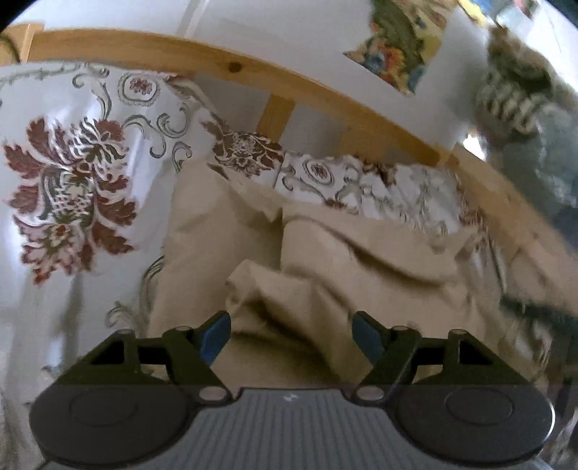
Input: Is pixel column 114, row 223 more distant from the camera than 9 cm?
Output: Yes
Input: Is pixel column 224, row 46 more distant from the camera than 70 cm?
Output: No
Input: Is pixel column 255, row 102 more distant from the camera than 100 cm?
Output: No
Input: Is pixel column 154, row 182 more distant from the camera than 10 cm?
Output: Yes
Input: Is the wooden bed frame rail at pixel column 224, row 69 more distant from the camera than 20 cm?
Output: Yes
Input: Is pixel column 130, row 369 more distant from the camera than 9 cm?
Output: No
